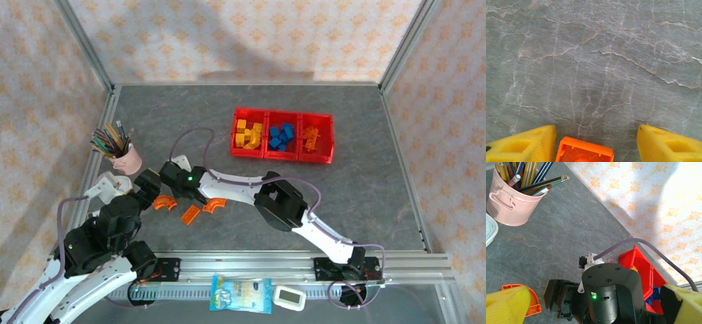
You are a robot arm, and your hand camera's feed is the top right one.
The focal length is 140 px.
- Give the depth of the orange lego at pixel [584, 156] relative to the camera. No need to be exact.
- 9 centimetres
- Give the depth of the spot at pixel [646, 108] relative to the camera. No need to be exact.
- 10 centimetres
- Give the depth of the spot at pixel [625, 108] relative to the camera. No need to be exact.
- 10 centimetres
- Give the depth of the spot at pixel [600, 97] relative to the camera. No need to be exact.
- 10 centimetres
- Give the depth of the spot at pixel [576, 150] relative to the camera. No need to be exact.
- 9 centimetres
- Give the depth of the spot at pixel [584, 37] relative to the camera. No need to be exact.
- 10 centimetres
